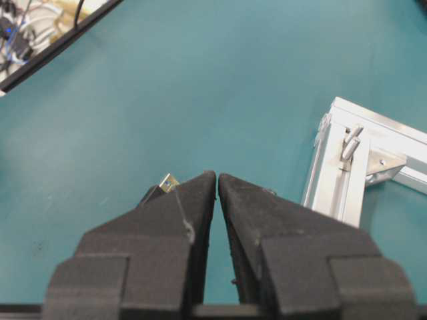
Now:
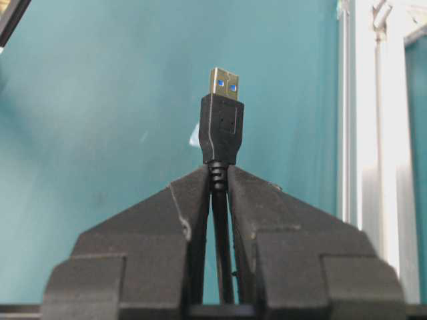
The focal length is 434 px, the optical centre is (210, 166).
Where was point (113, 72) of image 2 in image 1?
[95, 137]
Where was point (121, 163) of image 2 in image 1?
[72, 218]
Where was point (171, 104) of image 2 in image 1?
[138, 178]
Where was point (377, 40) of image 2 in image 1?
[343, 169]
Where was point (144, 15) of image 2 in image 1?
[141, 99]
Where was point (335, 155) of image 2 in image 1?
hidden
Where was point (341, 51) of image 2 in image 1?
[310, 172]
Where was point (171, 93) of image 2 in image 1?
[142, 168]
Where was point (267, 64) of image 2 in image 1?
[239, 167]
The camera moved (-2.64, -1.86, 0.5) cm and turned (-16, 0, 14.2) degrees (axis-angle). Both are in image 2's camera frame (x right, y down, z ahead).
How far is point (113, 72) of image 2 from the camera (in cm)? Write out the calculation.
In image 1: (95, 137)
Lens distortion: small
Without the rotation = (95, 137) rotated by (16, 0, -14.2) degrees = (70, 43)
Shift in x = 70 - 113 = -43 px
Pixels from centre = 70 - 210 = -140 px
Depth = (focal length * move right - pixels from centre * move ahead) / shift = (434 * (-2.64) - (-140) * 0.5) / (-43) = (-1145.76 - (-70)) / (-43) = -1075.76 / (-43) = 25.0 cm
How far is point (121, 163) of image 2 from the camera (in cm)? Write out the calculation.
In image 1: (72, 218)
Lens distortion: small
Without the rotation = (72, 218) rotated by (16, 0, -14.2) degrees = (75, 130)
Shift in x = 75 - 121 = -46 px
Pixels from centre = 75 - 210 = -135 px
Depth = (focal length * move right - pixels from centre * move ahead) / shift = (434 * (-2.64) - (-135) * 0.5) / (-46) = (-1145.76 - (-67.5)) / (-46) = -1078.26 / (-46) = 23.4 cm
